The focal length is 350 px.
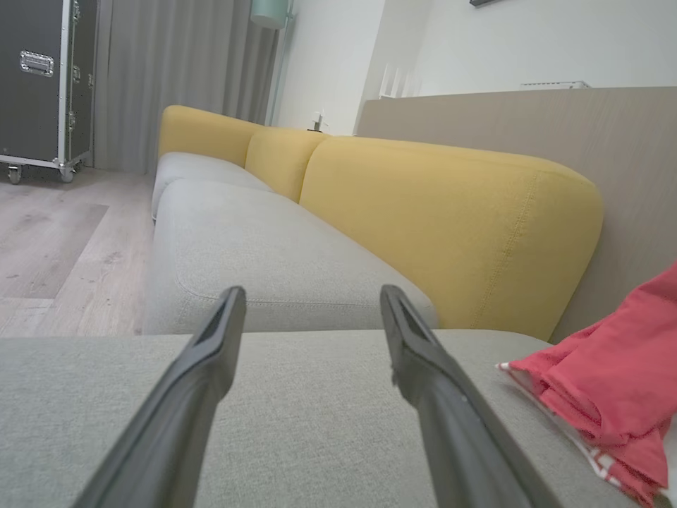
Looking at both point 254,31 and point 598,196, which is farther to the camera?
point 254,31

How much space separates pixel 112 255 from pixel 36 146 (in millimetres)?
1193

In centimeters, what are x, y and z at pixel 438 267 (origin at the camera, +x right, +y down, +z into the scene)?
(23.3, 3.3, 82.8)

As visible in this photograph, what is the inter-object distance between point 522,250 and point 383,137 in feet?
3.623

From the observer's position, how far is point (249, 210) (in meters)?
1.013

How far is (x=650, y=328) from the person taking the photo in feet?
1.110

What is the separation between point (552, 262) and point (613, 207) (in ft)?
0.751

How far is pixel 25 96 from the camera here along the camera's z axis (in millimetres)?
1746

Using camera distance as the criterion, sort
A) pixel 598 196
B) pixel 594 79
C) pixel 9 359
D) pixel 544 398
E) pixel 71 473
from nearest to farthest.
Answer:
pixel 71 473, pixel 9 359, pixel 544 398, pixel 598 196, pixel 594 79

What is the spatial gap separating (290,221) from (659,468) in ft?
2.955

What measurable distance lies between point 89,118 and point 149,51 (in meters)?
0.796

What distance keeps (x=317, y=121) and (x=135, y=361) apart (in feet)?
7.307

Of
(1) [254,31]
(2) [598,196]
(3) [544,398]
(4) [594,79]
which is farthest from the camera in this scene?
(1) [254,31]

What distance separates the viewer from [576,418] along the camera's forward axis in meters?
0.315

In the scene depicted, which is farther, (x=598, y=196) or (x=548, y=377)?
(x=598, y=196)

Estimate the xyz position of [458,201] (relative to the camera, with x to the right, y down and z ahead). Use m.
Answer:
(0.271, -0.120, 0.816)

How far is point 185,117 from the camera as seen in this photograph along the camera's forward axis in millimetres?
2420

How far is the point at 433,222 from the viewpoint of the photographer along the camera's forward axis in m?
0.868

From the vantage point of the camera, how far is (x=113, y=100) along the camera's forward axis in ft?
9.262

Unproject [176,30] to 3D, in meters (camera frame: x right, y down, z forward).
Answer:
(-1.394, -1.931, 2.886)

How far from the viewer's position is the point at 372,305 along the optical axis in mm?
654

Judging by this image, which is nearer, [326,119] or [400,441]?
[400,441]

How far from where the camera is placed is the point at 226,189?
1286 millimetres
